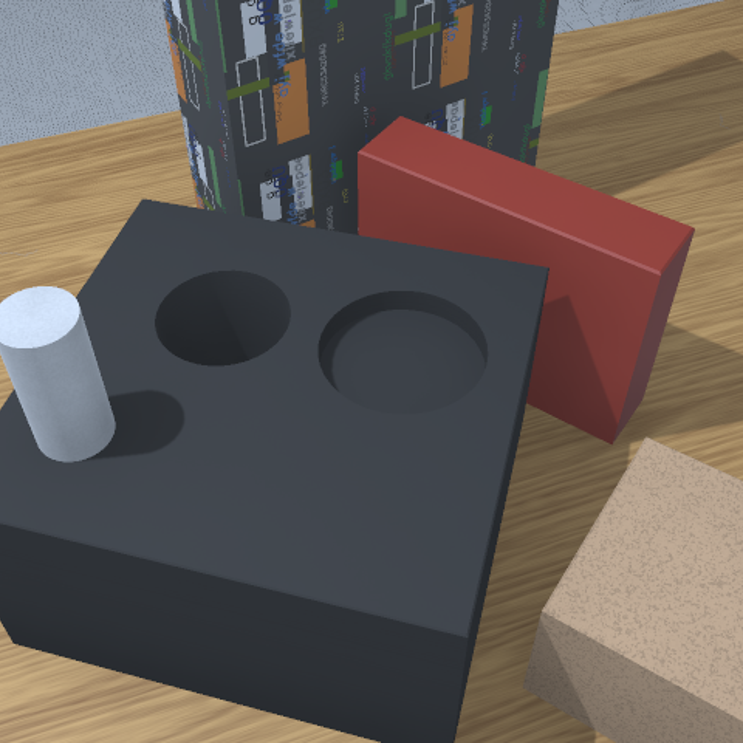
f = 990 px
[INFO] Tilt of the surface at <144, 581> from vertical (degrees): 0
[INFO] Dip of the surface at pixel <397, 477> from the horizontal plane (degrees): 0
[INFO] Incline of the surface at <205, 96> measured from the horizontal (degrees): 90
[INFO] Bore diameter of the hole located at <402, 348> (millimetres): 50
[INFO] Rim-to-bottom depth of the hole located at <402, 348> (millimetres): 8
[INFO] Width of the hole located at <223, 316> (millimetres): 41
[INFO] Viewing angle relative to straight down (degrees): 42
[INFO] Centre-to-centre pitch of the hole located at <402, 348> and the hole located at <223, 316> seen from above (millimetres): 56
